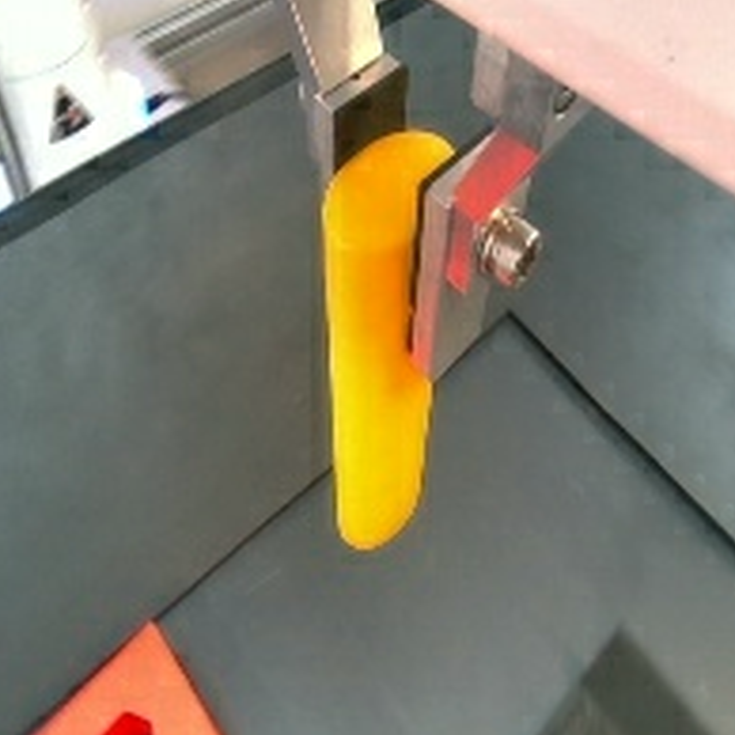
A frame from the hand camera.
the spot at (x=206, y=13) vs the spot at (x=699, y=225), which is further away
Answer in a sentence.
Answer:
From the camera's viewpoint, the farther of the spot at (x=206, y=13) and the spot at (x=699, y=225) is the spot at (x=206, y=13).
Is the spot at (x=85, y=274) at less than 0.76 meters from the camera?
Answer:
Yes
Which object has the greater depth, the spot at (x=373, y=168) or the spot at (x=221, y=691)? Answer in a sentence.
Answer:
Between the spot at (x=373, y=168) and the spot at (x=221, y=691), the more distant from the lens is the spot at (x=221, y=691).
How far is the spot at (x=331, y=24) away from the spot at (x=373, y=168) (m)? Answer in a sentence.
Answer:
A straight line from the spot at (x=331, y=24) to the spot at (x=373, y=168) would be 0.024 meters long.
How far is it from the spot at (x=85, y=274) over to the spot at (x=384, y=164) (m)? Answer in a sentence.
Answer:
The 3D distance between the spot at (x=85, y=274) and the spot at (x=384, y=164) comes to 0.303 meters.
